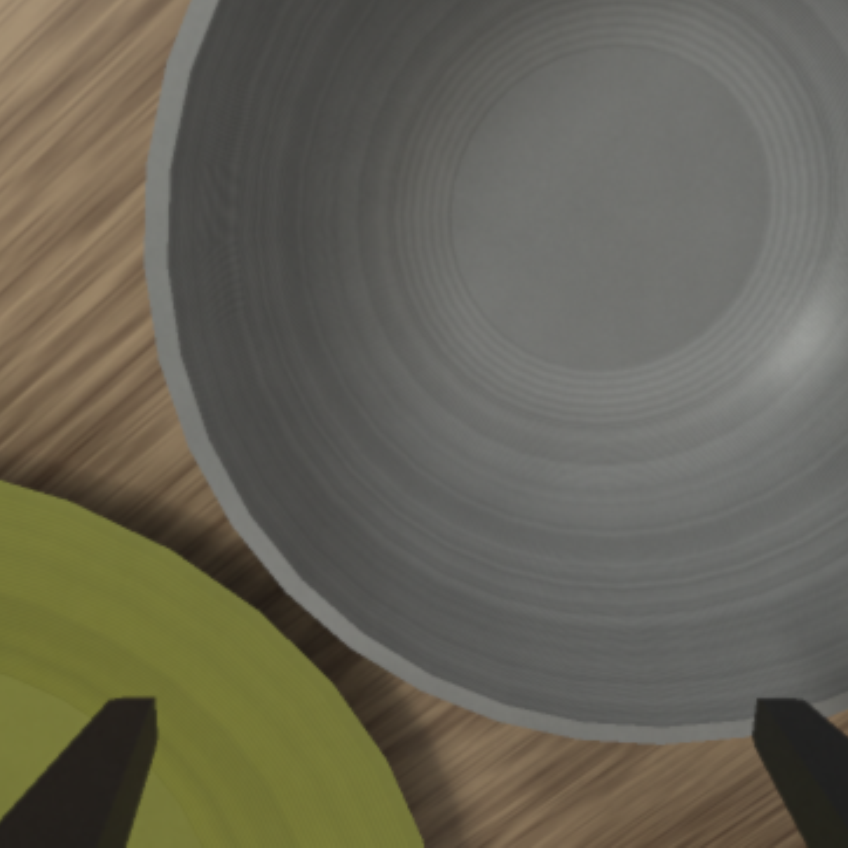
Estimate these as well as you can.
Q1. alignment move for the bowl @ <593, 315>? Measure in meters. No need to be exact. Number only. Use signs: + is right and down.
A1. (0.03, -0.03)

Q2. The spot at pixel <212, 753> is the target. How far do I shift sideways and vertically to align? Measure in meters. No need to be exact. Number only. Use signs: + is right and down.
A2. (-0.04, 0.06)

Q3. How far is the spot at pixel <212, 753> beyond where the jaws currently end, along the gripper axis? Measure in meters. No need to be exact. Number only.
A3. 0.08

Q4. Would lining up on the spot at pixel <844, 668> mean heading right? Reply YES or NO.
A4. YES

